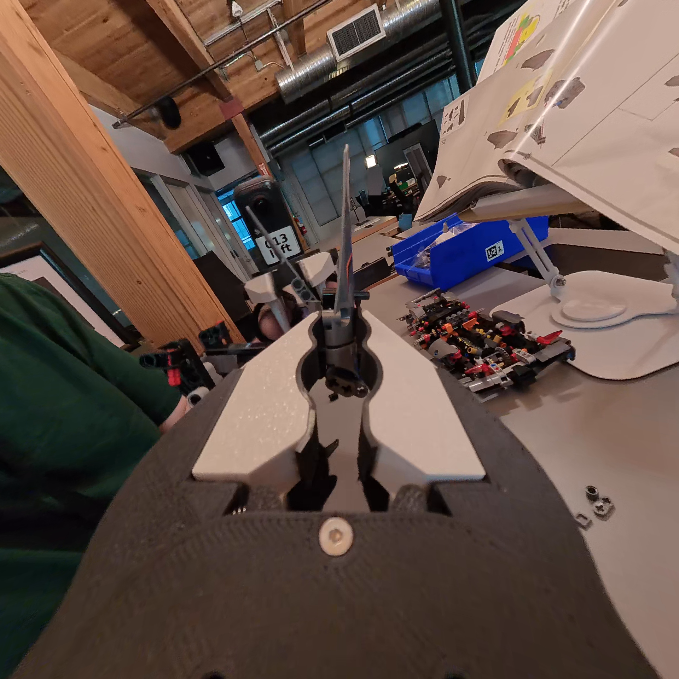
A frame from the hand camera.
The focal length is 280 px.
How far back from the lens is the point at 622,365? Approximately 11.0in
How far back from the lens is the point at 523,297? Approximately 18.0in
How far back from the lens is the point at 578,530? Approximately 2.1in
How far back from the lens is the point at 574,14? Approximately 11.3in
